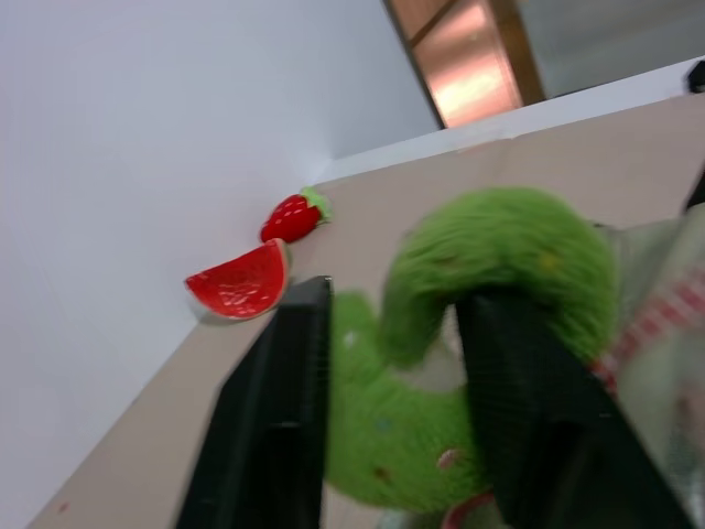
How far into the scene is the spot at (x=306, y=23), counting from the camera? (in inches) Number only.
32.9
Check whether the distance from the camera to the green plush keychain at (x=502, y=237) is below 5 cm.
no
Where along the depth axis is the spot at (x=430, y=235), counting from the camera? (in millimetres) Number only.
82
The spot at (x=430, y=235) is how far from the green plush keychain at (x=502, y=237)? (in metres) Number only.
0.013
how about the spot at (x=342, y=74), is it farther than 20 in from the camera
yes
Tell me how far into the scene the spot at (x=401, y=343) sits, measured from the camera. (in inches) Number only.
3.5
